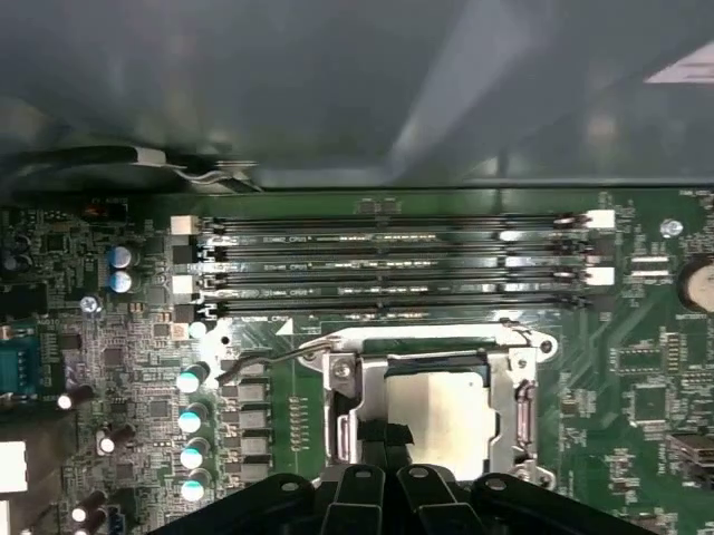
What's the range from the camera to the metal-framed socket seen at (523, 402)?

0.175 m

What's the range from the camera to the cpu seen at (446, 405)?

0.170 m

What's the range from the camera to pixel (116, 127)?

0.104 m

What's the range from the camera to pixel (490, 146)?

0.117 m

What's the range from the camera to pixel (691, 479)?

0.186 m

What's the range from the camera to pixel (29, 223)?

0.166 m

